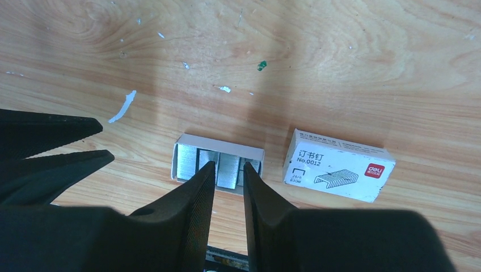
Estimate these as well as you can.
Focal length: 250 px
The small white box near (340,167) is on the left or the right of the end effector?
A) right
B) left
A
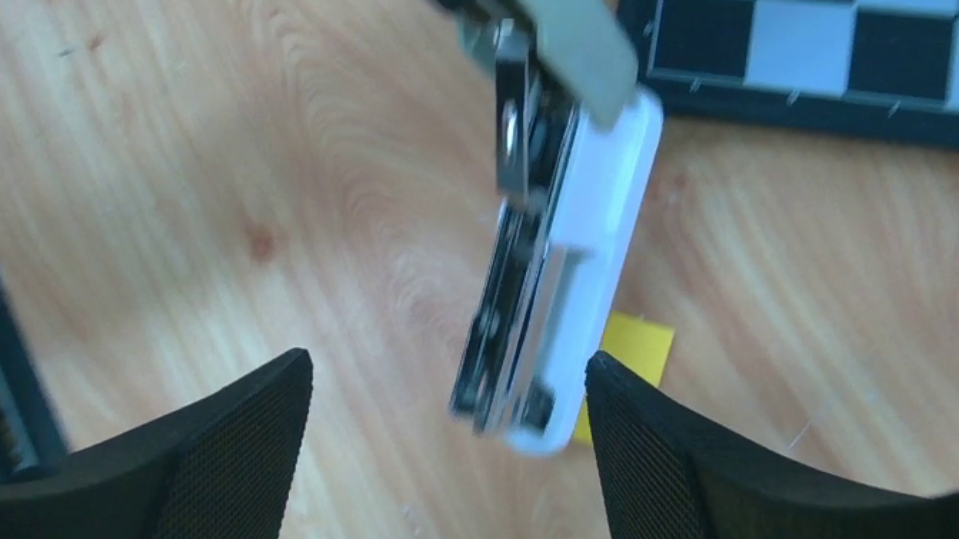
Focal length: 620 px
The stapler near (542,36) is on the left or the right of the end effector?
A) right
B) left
A
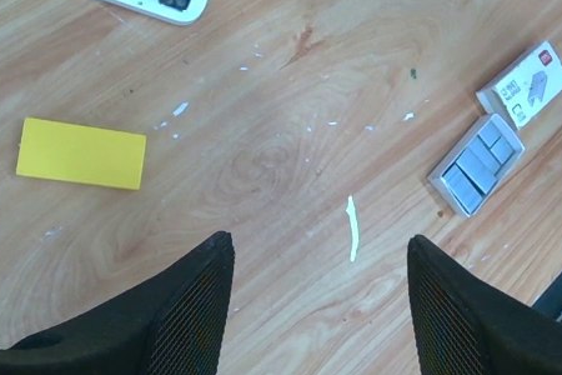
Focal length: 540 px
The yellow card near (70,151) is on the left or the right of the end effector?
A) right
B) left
B
